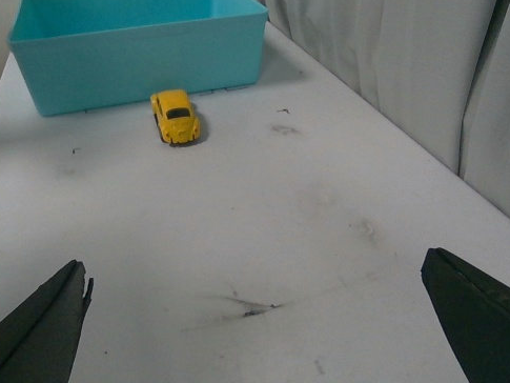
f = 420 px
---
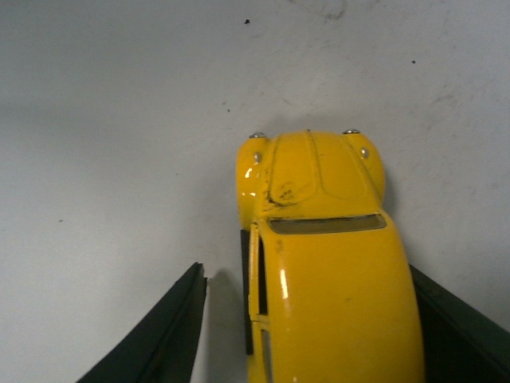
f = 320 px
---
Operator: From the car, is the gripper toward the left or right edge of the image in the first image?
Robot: right
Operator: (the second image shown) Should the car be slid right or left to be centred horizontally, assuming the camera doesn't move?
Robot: left
